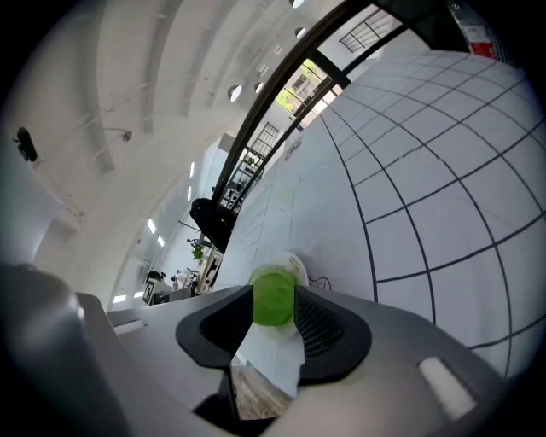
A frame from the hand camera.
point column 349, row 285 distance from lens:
118 mm.
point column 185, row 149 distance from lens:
3018 mm.
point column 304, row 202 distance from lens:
266 mm.
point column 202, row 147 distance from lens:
3437 mm.
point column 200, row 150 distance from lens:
3374 mm.
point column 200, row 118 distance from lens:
3506 mm.
